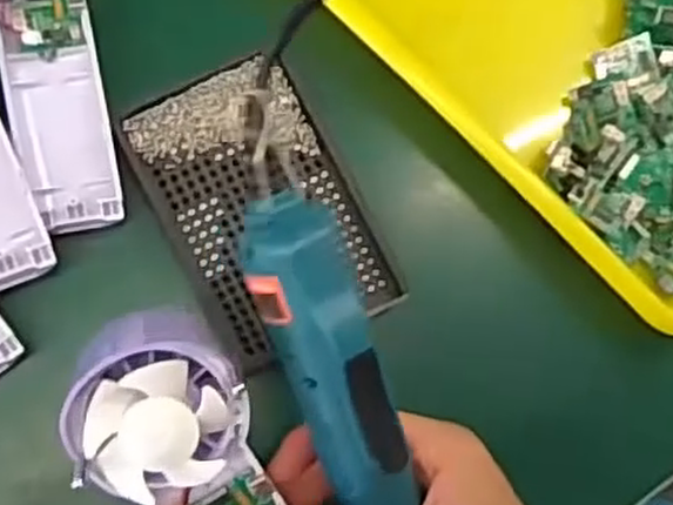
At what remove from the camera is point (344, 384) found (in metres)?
0.303

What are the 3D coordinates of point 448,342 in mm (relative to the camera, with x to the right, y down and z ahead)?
(58, 47, 465)

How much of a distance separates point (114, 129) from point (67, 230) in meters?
0.051

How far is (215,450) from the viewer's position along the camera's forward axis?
1.040ft

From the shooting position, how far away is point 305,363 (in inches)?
12.05

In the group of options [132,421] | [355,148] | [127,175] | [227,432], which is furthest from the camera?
[355,148]

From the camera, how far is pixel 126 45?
0.479m

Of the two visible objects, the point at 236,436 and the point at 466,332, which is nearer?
the point at 236,436

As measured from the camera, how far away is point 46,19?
41.0 cm

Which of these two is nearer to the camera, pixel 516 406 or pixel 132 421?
pixel 132 421

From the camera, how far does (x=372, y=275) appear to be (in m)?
0.428

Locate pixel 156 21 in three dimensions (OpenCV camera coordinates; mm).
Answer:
(-94, -120, 476)

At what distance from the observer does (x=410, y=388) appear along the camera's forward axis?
0.462m

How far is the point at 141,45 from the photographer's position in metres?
0.478

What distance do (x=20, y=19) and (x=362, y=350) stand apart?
0.755 ft

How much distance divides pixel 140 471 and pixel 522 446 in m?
0.230

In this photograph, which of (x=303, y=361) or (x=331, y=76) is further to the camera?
(x=331, y=76)

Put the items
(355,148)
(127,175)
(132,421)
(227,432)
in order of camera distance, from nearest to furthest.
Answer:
(132,421)
(227,432)
(127,175)
(355,148)

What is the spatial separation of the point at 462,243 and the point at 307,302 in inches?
7.29

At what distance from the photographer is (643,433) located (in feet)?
1.475

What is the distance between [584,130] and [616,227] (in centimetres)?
5.4

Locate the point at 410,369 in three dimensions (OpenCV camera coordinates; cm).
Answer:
(3.9, 6.1, 46.3)

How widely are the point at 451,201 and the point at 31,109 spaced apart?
20.7 centimetres
